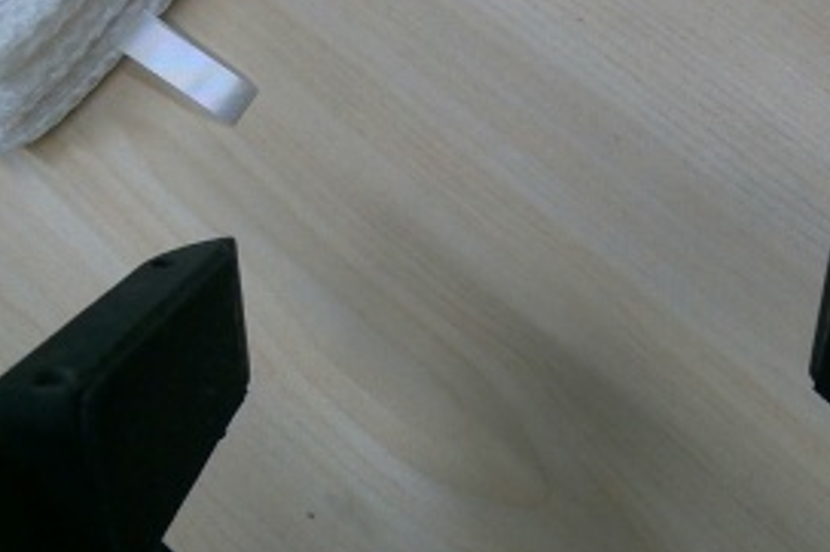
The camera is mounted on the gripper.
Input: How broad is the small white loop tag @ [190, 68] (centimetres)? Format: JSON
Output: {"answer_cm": 1.1}
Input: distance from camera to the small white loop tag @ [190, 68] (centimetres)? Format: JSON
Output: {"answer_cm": 15.2}
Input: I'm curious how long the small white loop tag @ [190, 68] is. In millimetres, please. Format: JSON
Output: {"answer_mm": 31}
